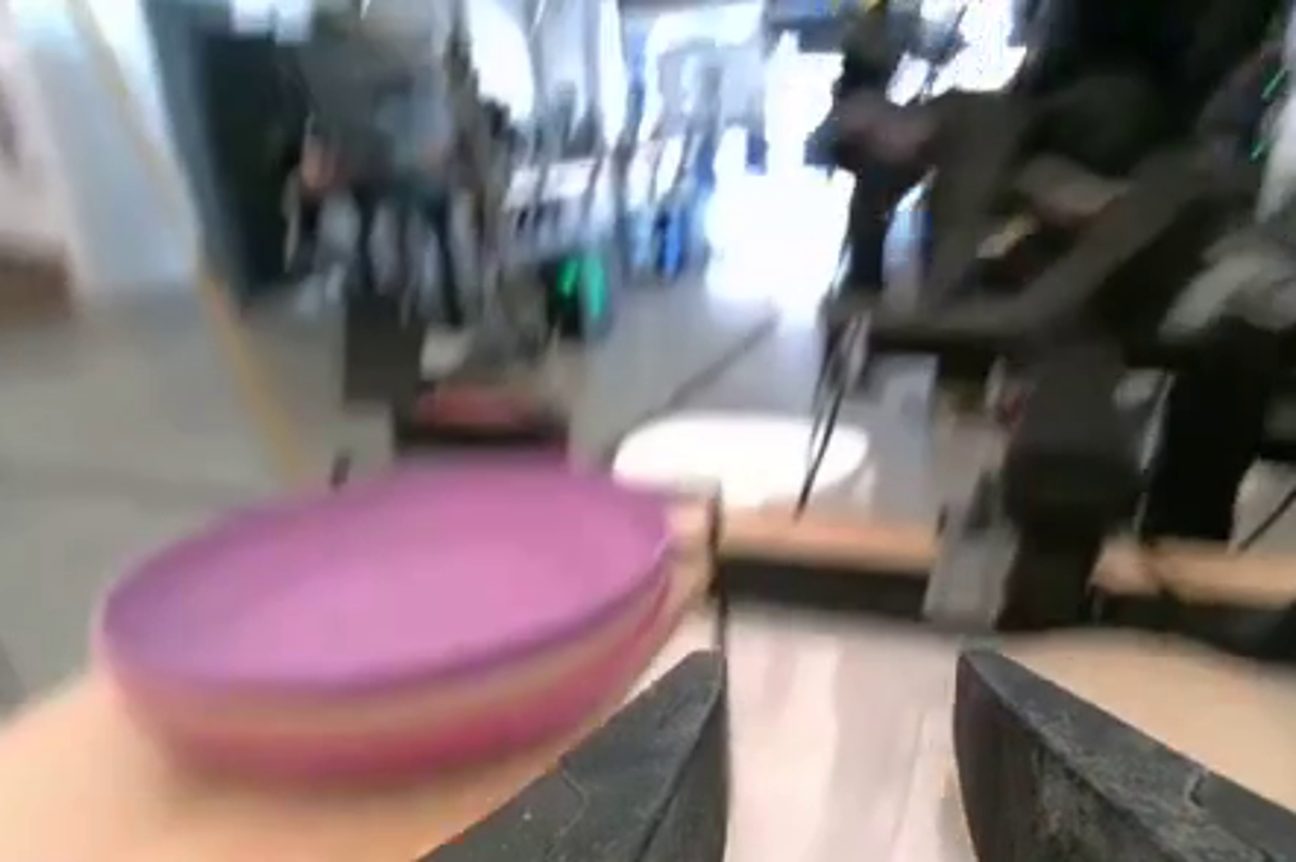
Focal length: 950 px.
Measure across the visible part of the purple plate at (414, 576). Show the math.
Real size ≈ 19.1 cm
Edges: (102, 623), (670, 538)
Size in the image = √((670 − 102)² + (623 − 538)²) = 574 px
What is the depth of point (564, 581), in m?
0.380
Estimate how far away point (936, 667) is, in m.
0.603
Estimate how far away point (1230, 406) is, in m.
0.832
